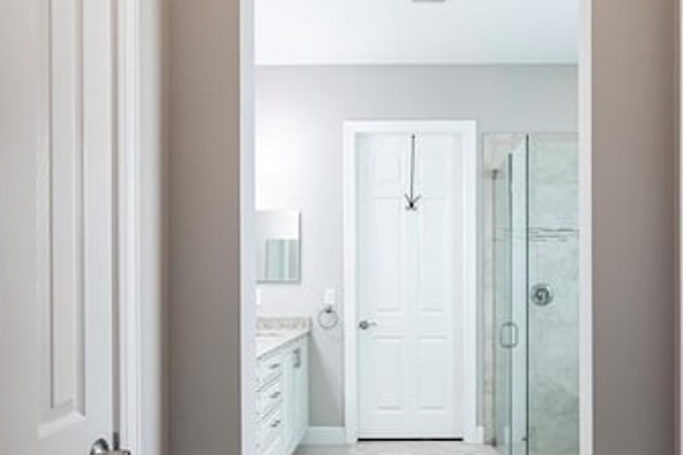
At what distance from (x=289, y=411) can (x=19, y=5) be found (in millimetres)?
3207

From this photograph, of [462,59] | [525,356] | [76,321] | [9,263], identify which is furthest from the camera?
[462,59]

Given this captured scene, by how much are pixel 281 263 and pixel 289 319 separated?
1.39 ft

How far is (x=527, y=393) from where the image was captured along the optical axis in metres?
3.24

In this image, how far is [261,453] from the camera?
3087 millimetres

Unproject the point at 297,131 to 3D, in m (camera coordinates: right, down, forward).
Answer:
(-0.29, -0.69, 4.58)

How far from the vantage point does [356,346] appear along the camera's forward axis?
14.5ft

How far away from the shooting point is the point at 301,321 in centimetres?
449

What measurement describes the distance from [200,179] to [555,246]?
7.57ft

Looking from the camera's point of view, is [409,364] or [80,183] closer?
[80,183]

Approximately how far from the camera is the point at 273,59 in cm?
443

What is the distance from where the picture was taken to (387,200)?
455cm

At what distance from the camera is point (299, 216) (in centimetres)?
455

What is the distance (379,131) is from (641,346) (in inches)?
131

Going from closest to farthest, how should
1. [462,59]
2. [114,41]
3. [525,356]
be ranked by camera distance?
[114,41]
[525,356]
[462,59]

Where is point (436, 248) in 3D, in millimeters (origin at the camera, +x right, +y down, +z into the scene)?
(717, 166, 4477)

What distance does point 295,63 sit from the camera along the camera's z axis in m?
4.52

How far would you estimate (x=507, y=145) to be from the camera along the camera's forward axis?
4348 millimetres

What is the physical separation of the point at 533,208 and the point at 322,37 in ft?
5.71

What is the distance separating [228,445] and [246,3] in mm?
1096

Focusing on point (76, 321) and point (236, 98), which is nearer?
point (76, 321)

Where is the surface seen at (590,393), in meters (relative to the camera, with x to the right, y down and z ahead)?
(0.60, 0.40, 1.37)

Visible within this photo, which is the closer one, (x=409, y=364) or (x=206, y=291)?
(x=206, y=291)
